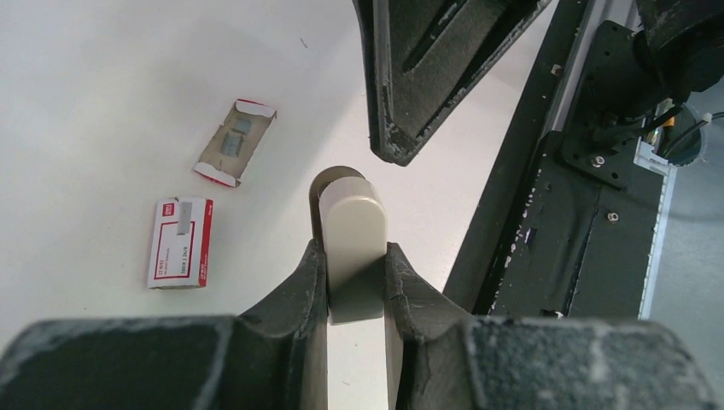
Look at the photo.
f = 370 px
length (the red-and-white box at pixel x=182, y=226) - 7 centimetres.
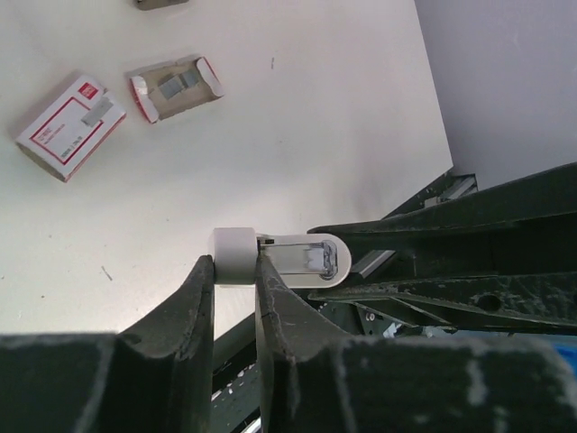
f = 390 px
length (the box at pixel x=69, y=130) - 7 centimetres.
